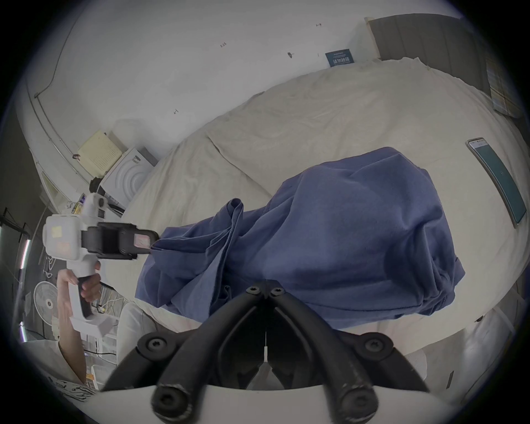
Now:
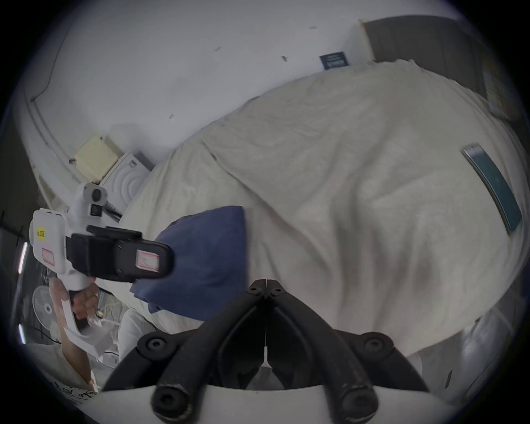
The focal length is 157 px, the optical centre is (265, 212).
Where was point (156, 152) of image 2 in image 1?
[160, 148]
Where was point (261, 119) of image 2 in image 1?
[265, 113]
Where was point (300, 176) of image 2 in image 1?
[303, 164]
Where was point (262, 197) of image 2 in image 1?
[264, 186]
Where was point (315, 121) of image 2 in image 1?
[319, 114]
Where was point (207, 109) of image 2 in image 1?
[212, 105]
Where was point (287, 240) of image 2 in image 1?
hidden
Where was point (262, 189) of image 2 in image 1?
[265, 178]
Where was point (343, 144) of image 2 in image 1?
[348, 134]
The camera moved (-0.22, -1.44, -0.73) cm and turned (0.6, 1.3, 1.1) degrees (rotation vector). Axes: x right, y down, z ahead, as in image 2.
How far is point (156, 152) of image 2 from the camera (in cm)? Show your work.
Match in image 1: (160, 148)
Lens distortion: too large to triangulate
Estimated depth: about 129.6 cm
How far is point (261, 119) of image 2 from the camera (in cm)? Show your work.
Match in image 1: (265, 113)
Lens distortion: too large to triangulate
Estimated depth: about 46.3 cm
